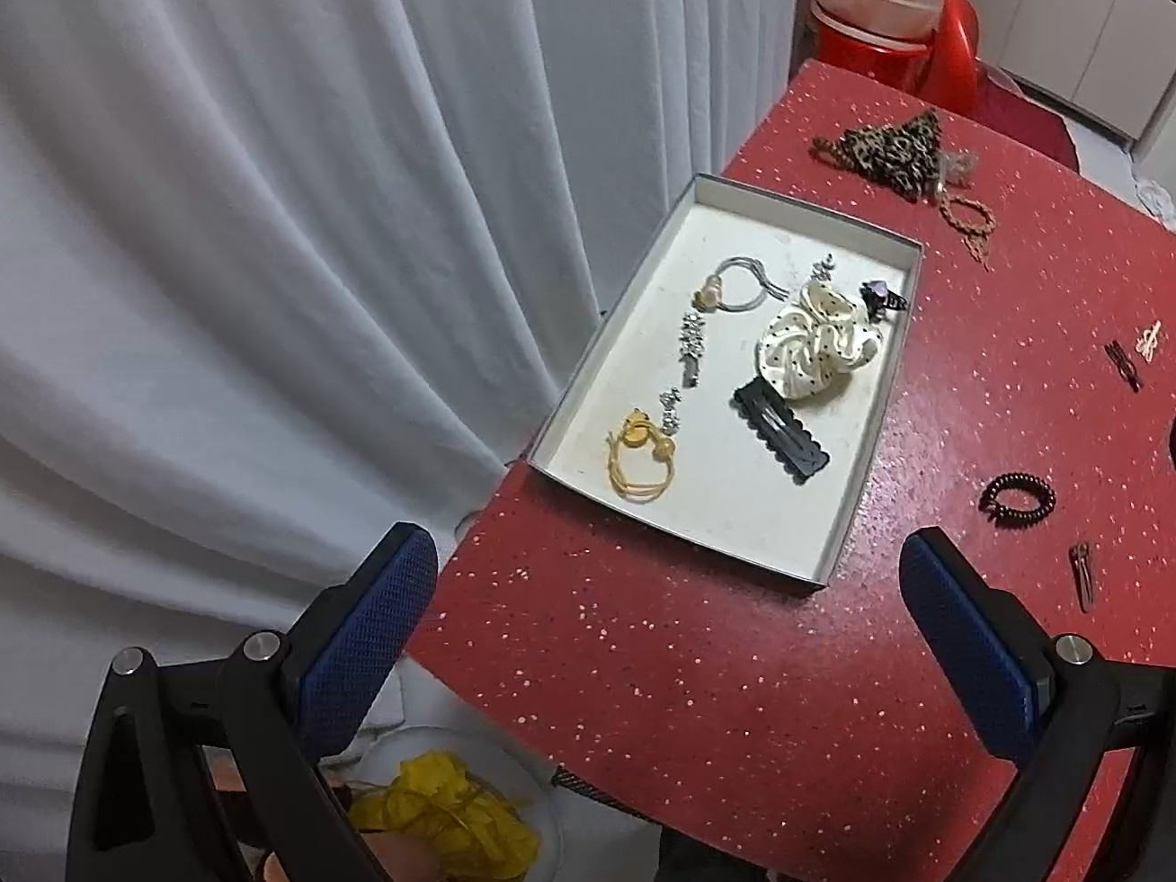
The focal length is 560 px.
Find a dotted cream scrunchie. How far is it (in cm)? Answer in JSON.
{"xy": [821, 336], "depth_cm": 36.0}
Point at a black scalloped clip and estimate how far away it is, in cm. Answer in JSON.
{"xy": [761, 405], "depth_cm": 38.1}
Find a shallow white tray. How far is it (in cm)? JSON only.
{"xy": [731, 499], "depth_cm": 35.9}
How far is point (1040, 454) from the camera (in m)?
0.358
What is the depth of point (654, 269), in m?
0.446
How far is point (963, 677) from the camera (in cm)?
7.6
